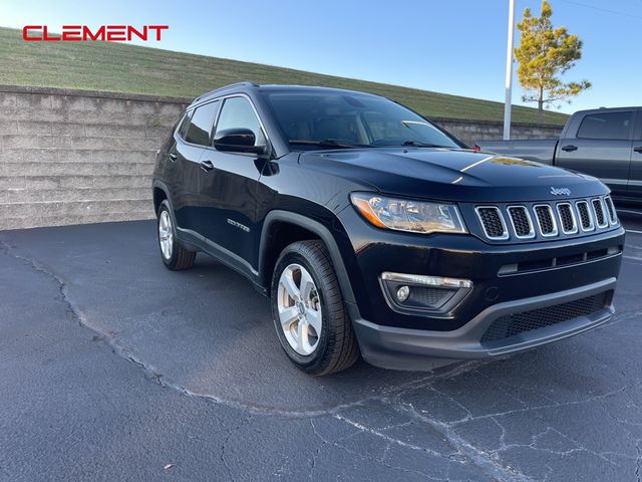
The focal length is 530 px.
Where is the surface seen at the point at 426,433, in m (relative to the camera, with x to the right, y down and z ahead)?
(0.51, 0.93, 2.55)

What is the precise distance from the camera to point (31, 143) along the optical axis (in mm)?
8055

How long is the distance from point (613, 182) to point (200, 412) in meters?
7.62

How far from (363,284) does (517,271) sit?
2.37ft

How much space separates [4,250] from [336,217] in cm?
571

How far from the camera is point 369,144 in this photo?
11.9ft

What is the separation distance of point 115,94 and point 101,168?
3.98 feet

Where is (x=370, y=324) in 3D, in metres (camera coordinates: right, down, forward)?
(0.24, 0.41, 2.58)

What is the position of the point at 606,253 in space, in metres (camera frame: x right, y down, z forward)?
(1.59, 0.07, 2.94)

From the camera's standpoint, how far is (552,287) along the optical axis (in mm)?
2604

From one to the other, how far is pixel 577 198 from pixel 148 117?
7690 millimetres

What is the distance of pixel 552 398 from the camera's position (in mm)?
2883

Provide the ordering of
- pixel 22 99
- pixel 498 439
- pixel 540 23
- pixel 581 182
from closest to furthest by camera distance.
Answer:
pixel 498 439
pixel 581 182
pixel 22 99
pixel 540 23

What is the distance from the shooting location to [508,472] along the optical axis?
2.25m

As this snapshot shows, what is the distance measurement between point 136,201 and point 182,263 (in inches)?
157

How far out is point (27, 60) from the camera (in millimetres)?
15258

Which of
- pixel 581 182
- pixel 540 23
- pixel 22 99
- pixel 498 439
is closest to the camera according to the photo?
pixel 498 439

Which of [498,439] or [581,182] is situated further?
[581,182]

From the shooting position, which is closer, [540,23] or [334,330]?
[334,330]

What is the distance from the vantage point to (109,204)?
8.75 m

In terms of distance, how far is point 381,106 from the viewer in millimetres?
4254

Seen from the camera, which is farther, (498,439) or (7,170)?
(7,170)

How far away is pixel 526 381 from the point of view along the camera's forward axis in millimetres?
3078
